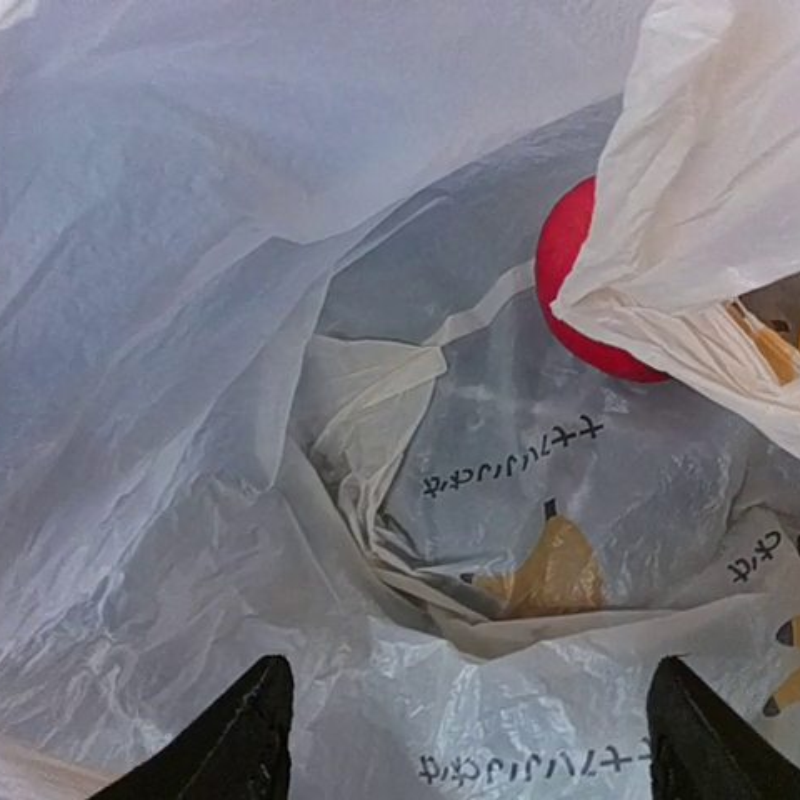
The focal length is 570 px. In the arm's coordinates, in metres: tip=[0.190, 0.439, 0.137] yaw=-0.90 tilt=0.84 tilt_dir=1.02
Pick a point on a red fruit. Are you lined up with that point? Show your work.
Red fruit: at (564, 232)
Going straight down, the gripper lands at: (569, 644)
Offset right in the image ≈ 0.011 m
Offset up in the image ≈ 0.133 m
Image right, in the arm's axes = (cos(yaw), sin(yaw)) = (cos(-0.90), sin(-0.90)) = (0.622, -0.783)
Image up, in the arm's axes = (-sin(yaw), cos(yaw)) = (0.783, 0.622)
Move = offset right × image right + offset up × image up = 0.011 × (0.622, -0.783) + 0.133 × (0.783, 0.622) = (0.111, 0.074) m
Target = tip + move = (0.190, 0.439) + (0.111, 0.074) = (0.301, 0.513) m
Length of the move = √(0.111² + 0.074²) = 0.133 m
Lined up (within 0.02 m)? 0.133 ≥ 0.02, so no
